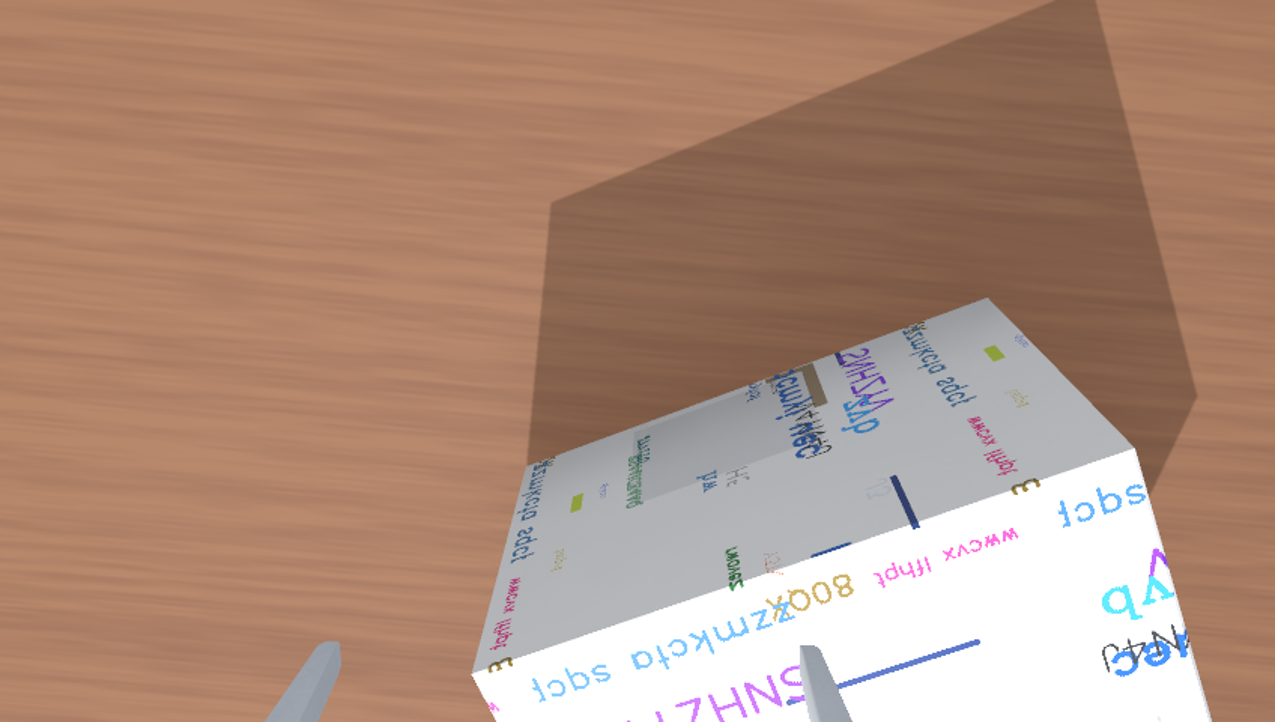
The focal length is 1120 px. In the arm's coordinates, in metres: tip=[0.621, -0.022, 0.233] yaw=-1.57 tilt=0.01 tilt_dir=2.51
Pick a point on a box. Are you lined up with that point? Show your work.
Box: pixel (851, 546)
Spot straight below the gripper: (614, 304)
Gap right in the picture ≈ 0.048 m
Gap up in the picture ≈ -0.018 m
Picture right, in the arm's axes = (cos(yaw), sin(yaw)) = (cos(-1.57), sin(-1.57)) = (0.001, -1.000)
Picture up, in the arm's axes = (-sin(yaw), cos(yaw)) = (1.000, 0.001)
Move = gap right · picture right + gap up · picture up = 0.048 · (0.001, -1.000) + (-0.018) · (1.000, 0.001) = (-0.018, -0.048) m
New position = tip + move = (0.621, -0.022) + (-0.018, -0.048) = (0.603, -0.070) m
Length of the move = √((-0.018)² + (-0.048)²) = 0.051 m
Lined up (within 0.02 m)? 0.051 ≥ 0.02, so no
